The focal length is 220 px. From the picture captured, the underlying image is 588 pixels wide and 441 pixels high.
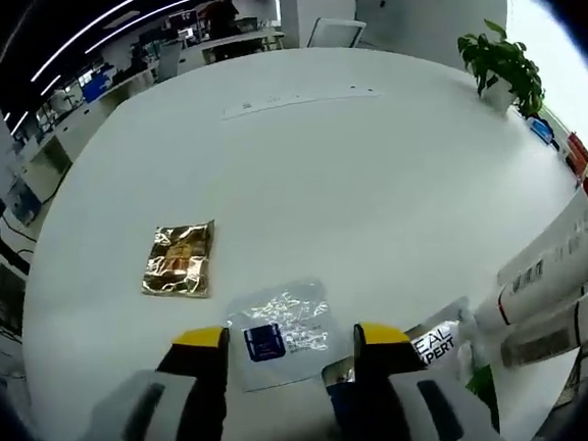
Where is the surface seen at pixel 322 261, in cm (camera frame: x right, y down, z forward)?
(2.0, 2.9, 14.9)

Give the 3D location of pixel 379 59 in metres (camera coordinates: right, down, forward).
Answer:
(0.303, -0.575, 0.564)

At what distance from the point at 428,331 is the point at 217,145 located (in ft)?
0.930

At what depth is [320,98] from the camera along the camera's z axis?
0.312 meters

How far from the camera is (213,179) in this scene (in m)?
0.207

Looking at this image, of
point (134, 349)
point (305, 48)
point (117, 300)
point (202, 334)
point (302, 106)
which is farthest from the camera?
point (305, 48)

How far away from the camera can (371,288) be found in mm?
135

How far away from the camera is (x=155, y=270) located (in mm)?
149

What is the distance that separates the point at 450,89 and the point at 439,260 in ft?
2.073

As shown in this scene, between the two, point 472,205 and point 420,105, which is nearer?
point 472,205

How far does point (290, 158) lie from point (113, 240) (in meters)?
0.212

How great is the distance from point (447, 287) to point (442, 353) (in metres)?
0.052

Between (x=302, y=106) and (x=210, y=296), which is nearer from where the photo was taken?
(x=210, y=296)

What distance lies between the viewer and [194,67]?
1.415m

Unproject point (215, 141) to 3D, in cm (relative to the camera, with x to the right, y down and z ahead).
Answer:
(-10.0, -10.3, 25.2)

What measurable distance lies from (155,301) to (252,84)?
432mm

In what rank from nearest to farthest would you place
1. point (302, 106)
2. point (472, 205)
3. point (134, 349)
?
point (134, 349), point (472, 205), point (302, 106)

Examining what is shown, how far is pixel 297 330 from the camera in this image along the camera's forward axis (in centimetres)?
12.2

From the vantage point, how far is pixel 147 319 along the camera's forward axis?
125 mm

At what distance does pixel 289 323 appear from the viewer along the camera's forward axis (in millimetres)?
125

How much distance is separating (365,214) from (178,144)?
262 millimetres

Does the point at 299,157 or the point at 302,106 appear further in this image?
the point at 302,106

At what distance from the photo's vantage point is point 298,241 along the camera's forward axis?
0.524 ft
